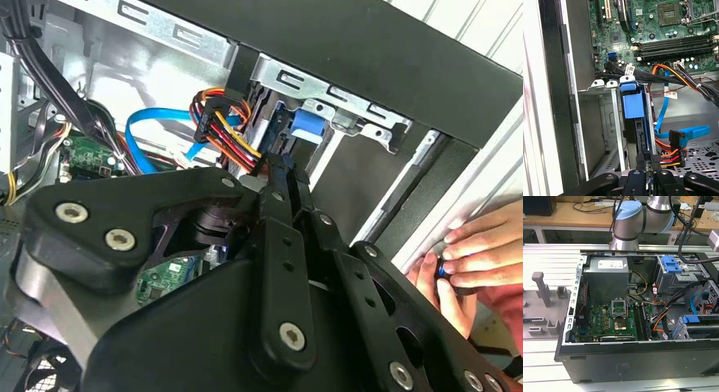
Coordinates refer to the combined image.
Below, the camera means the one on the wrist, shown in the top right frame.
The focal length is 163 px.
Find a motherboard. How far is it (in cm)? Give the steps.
Location: (671, 24)
Opposite edges: (591, 36), (718, 36)
Size in pixels = 718 - 591 = 127 px
Real size ~ 24.0 cm
Depth = focal length * real size / size in pixels = 163 * 24.0 / 127 = 30.8 cm
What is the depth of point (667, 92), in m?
0.273
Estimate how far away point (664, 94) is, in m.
0.271
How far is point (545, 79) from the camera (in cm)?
35.5
